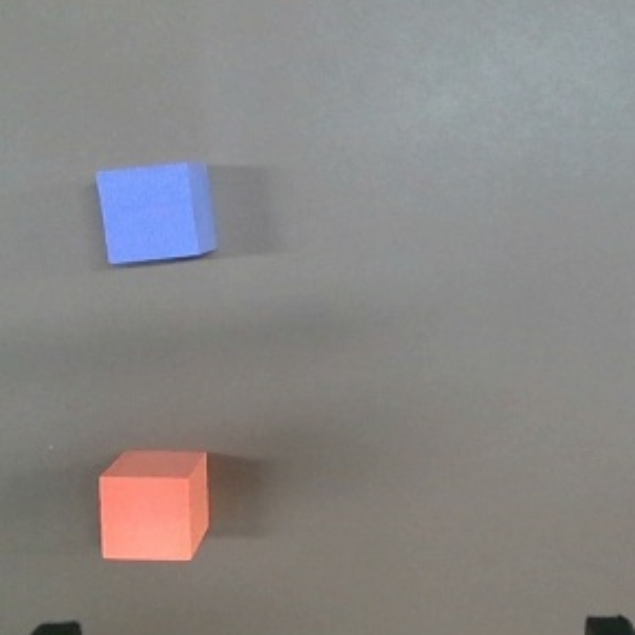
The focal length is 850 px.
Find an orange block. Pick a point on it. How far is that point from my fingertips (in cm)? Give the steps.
Where the fingertips would meet: at (336, 633), depth: about 16.4 cm
Orange block: at (154, 508), depth: about 58.1 cm
Ahead = object depth - fingertip depth = 58.1 - 16.4 = 41.7 cm
Right of the fingertips: about -15.2 cm
Down from the fingertips: about 6.6 cm
Distance = sqrt(ahead^2 + right^2 + down^2) = sqrt(41.7^2 + (-15.2)^2 + 6.6^2) = 44.9 cm
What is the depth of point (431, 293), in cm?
61.5
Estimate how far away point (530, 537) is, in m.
0.648
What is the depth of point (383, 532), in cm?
64.8
